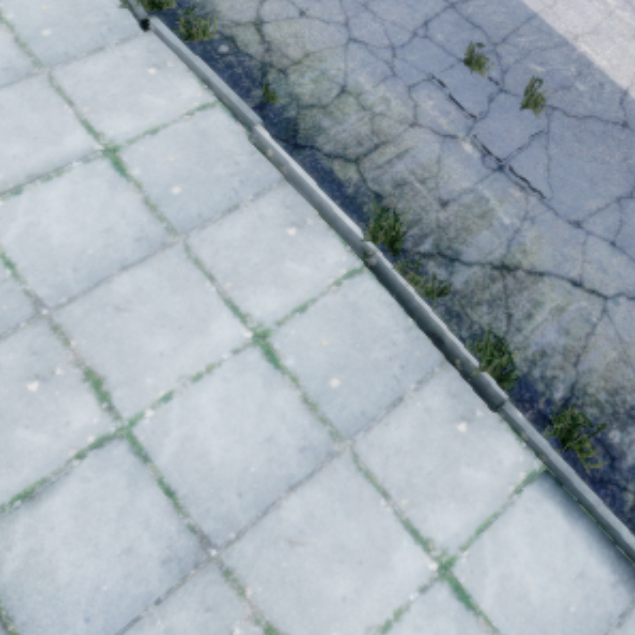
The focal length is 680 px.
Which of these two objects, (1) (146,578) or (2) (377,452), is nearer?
(1) (146,578)

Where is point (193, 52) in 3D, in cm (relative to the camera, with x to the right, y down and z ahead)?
(-107, -240, 622)

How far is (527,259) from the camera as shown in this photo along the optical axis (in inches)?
215

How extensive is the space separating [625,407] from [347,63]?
394 cm

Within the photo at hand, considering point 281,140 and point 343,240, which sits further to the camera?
point 281,140

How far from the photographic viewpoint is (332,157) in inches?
229

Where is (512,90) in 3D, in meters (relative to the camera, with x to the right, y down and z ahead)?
(1.90, -2.22, 6.25)

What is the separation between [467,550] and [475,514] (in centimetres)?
24

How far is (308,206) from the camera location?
5604 millimetres

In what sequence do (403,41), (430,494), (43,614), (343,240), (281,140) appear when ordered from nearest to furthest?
(43,614)
(430,494)
(343,240)
(281,140)
(403,41)

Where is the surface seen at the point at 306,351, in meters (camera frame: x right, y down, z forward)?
(-0.03, 0.22, 5.10)

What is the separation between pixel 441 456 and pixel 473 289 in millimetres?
1339

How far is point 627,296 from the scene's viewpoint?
5.36 m

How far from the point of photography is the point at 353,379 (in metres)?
5.02

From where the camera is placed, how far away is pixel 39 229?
5.43 meters

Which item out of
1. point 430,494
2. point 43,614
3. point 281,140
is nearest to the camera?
point 43,614

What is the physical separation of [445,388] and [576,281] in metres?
1.49

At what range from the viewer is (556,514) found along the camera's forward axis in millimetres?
4612

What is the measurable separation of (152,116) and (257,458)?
9.79ft

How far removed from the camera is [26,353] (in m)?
5.05

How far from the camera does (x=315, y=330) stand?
5165mm

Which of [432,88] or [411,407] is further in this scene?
[432,88]

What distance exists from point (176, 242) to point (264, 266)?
67 cm
